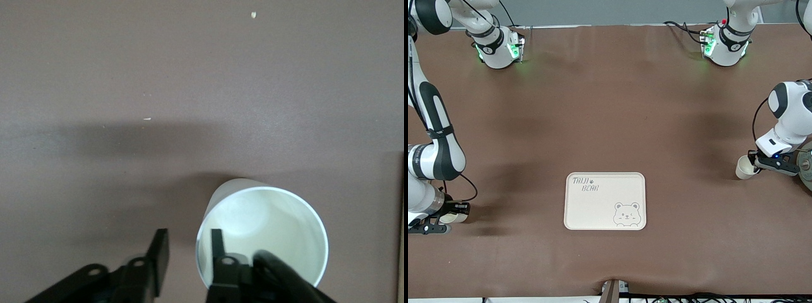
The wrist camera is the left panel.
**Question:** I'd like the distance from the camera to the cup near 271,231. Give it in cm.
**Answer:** Seen from the camera, the cup near 271,231 lies at a depth of 19.4 centimetres.

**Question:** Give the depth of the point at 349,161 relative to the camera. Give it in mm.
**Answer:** The estimated depth of the point at 349,161 from the camera is 214 millimetres.

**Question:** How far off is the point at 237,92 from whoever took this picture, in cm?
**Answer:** The point at 237,92 sits 20.9 centimetres from the camera.

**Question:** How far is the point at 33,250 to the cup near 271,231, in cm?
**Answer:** The point at 33,250 and the cup near 271,231 sit about 21.2 centimetres from each other.

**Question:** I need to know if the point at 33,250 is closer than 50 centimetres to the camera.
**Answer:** yes

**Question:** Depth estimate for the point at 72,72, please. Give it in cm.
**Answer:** The point at 72,72 appears at a camera distance of 20.8 centimetres.

